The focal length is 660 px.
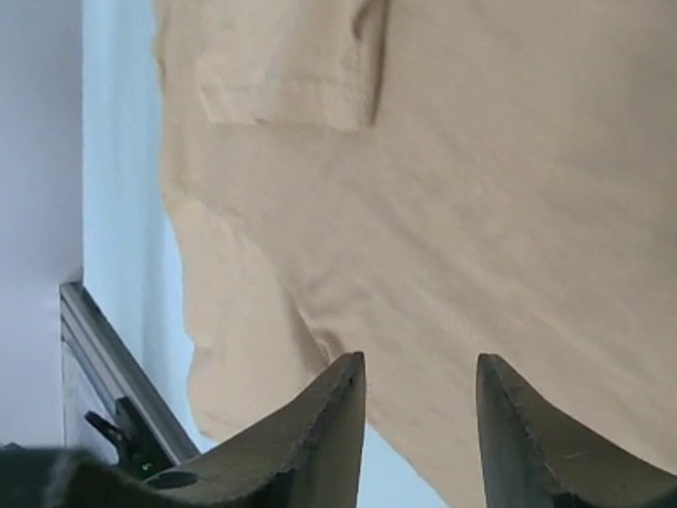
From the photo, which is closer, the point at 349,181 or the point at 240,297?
the point at 349,181

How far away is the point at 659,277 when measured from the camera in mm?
215

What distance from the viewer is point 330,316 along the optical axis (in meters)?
0.371

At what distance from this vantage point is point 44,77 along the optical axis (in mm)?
700

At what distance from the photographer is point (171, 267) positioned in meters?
0.563

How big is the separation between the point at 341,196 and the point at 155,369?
0.360 meters

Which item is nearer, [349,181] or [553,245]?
[553,245]

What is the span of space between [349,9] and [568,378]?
0.201 metres

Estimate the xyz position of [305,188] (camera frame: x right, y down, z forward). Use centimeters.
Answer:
(-1.9, -3.9, 38.0)

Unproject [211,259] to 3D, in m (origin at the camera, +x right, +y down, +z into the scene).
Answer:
(-0.091, 0.002, 0.482)

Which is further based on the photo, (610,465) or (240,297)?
(240,297)

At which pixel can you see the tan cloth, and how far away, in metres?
(634, 166), 0.216 metres

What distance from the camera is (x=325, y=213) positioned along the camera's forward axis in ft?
1.203

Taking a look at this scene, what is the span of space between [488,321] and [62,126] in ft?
1.967

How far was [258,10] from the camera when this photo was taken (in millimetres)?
379

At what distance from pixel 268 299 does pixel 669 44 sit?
287 millimetres

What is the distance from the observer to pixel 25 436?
0.890 meters

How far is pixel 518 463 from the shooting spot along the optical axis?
9.1 centimetres
